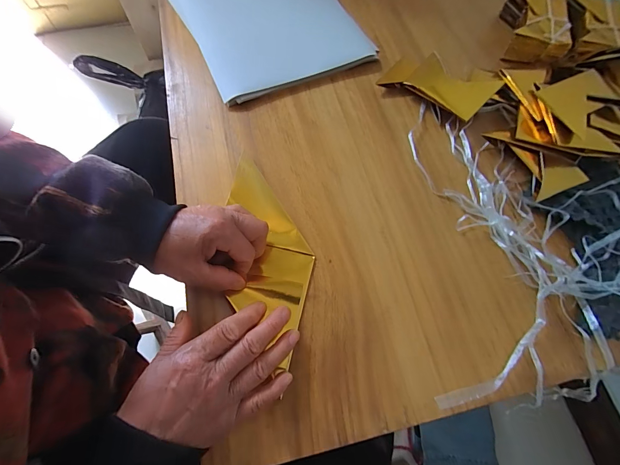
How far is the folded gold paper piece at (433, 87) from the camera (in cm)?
40.9
